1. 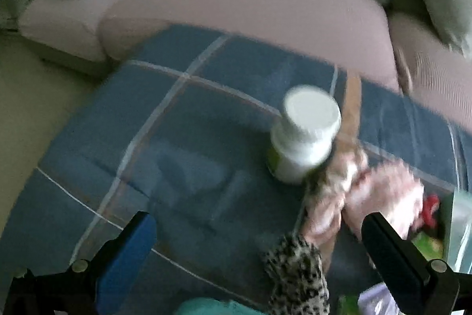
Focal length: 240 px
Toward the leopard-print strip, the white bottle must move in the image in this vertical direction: down.
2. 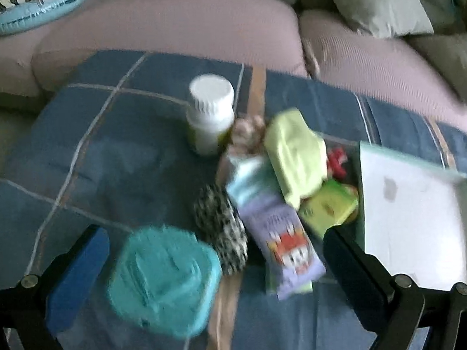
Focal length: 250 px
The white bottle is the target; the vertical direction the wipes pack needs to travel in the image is up.
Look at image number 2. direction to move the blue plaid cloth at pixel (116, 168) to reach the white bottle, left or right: right
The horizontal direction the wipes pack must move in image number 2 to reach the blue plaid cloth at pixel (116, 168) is left.
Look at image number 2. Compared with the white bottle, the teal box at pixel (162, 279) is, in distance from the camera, closer.
